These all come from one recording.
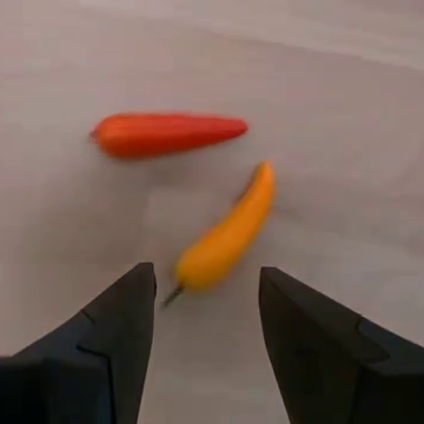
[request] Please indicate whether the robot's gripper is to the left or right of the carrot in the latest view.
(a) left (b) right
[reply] b
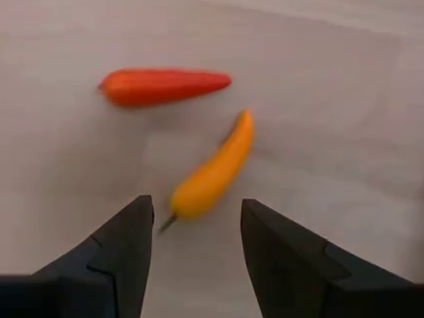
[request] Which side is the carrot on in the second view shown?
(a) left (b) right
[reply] a
